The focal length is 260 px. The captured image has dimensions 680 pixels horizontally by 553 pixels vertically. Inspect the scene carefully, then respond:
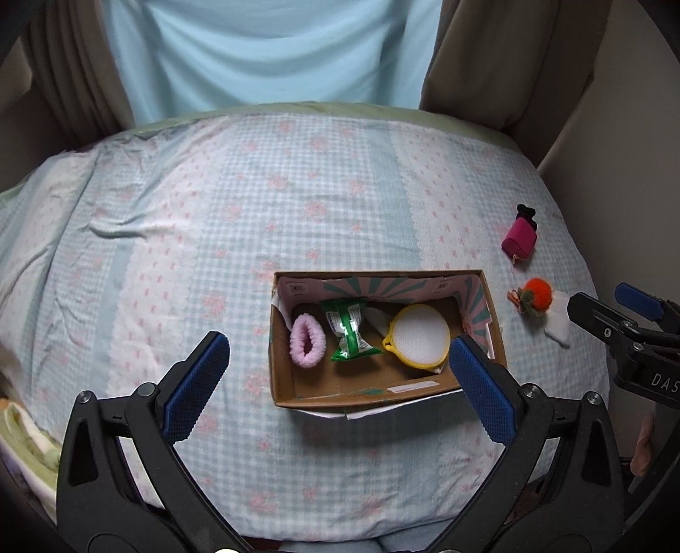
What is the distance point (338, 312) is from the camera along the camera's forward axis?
385mm

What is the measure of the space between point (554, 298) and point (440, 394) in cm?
39.3

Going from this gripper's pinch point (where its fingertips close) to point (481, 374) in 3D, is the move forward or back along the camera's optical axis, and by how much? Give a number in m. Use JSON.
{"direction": "back", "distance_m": 0.049}

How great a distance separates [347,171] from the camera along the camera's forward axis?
0.571m

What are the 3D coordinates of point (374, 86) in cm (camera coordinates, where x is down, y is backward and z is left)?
(-68.7, -86.7, -13.2)

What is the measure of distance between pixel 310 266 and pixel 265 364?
18.6 centimetres

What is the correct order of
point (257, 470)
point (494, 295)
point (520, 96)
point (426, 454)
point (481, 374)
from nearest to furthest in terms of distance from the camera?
1. point (481, 374)
2. point (257, 470)
3. point (426, 454)
4. point (494, 295)
5. point (520, 96)

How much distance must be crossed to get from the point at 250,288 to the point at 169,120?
71.2 centimetres

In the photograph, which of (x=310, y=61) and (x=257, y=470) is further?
(x=310, y=61)

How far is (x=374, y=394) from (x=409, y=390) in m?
0.045

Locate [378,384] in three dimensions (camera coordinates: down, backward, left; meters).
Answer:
(0.192, -0.368, -0.058)

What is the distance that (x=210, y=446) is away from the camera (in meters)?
0.292

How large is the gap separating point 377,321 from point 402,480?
0.273 m

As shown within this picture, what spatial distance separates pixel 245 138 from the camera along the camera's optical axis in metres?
0.610

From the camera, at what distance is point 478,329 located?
0.366 metres

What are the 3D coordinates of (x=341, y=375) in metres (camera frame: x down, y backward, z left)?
(0.176, -0.371, 0.000)

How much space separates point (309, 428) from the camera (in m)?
0.328

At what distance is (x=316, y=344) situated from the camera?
0.345 metres

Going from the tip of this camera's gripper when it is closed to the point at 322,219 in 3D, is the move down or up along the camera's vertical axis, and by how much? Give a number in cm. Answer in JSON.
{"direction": "up", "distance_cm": 11.3}

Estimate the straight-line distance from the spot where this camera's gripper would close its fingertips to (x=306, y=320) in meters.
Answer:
0.238

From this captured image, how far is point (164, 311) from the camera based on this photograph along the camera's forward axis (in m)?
0.390

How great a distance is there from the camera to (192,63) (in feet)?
2.207

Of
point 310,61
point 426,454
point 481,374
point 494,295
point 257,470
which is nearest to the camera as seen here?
point 481,374

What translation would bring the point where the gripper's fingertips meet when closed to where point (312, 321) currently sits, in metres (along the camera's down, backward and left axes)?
(0.051, -0.230, 0.040)

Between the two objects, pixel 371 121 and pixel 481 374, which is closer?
pixel 481 374

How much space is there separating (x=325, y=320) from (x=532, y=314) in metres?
0.400

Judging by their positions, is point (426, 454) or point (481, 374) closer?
point (481, 374)
